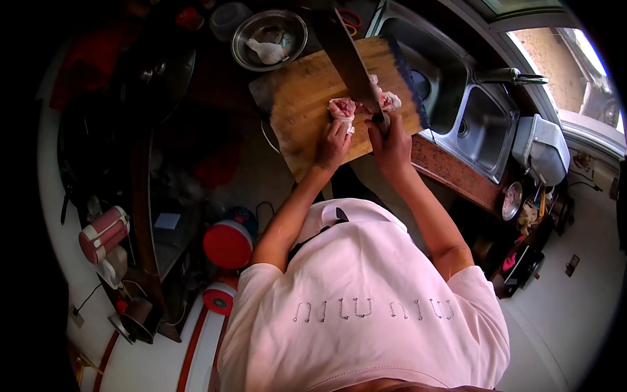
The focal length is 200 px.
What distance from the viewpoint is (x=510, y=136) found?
22.57 inches

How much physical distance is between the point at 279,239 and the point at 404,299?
0.791ft

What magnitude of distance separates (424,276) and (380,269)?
0.197 feet

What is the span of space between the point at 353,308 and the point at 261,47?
1.899 ft

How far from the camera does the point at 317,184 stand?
45.1cm

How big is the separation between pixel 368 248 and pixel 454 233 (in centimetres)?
20.0

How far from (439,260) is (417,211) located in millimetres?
120

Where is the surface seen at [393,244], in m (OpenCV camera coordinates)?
(0.099, 0.058, 0.278)

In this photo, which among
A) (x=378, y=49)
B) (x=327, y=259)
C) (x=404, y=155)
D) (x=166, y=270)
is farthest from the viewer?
(x=166, y=270)

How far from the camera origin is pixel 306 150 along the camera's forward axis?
517mm

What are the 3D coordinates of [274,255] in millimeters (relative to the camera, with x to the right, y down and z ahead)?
(-90, 88, 338)

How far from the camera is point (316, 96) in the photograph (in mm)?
466

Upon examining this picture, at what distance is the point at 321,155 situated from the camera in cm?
46.6

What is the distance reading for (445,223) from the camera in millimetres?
342

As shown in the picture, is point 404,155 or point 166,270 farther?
point 166,270

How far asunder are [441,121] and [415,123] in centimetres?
32.8

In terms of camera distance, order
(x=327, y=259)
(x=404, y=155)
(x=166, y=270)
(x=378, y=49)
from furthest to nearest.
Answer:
(x=166, y=270) → (x=378, y=49) → (x=404, y=155) → (x=327, y=259)

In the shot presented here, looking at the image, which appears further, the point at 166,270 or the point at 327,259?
the point at 166,270

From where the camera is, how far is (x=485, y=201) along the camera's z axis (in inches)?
26.53

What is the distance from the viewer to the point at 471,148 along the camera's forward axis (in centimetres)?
76.5

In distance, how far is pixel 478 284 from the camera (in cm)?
22.8

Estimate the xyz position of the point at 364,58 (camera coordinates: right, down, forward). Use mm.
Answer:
(102, -386, 423)
